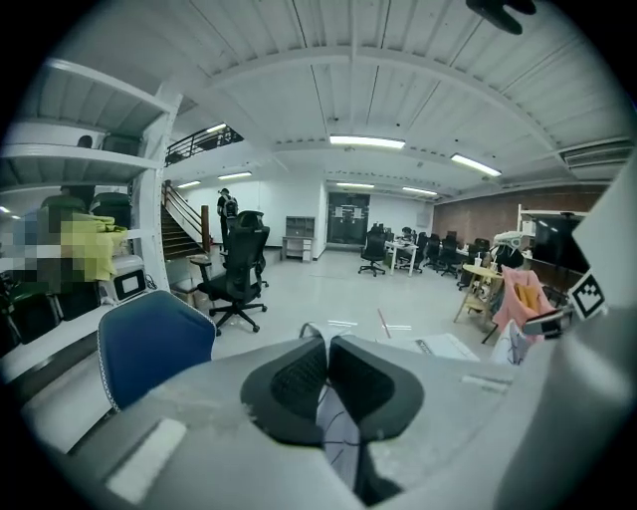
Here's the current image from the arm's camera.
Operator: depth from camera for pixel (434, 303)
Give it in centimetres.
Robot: about 205.2 centimetres
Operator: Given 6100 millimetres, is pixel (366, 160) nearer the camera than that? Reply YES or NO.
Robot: YES
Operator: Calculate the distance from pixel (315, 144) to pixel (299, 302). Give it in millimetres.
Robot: about 3054 millimetres
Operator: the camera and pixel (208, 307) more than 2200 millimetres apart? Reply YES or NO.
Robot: NO
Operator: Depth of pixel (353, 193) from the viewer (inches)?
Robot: about 191.7 inches
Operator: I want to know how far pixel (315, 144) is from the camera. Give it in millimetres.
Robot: about 2653 millimetres
